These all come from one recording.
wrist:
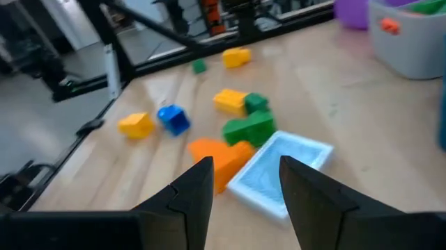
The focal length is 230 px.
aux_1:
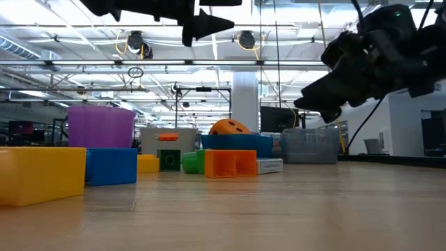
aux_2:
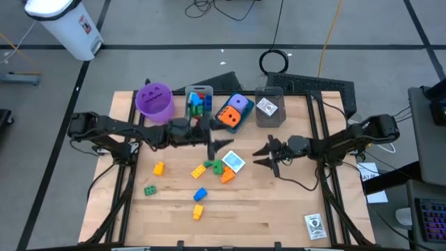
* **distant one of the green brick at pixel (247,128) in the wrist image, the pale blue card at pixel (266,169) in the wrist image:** green brick
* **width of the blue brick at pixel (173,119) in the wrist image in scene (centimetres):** 4.2
